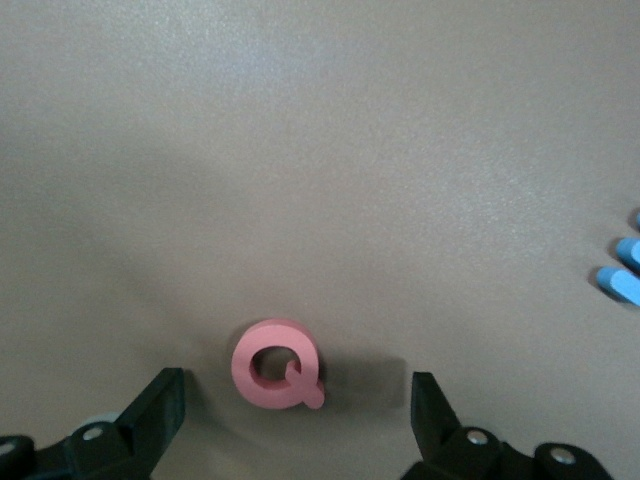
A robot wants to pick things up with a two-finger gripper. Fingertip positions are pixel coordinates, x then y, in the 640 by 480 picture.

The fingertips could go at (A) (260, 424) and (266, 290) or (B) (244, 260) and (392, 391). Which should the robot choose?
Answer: A

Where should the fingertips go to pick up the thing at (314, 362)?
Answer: [[204, 352], [354, 366]]

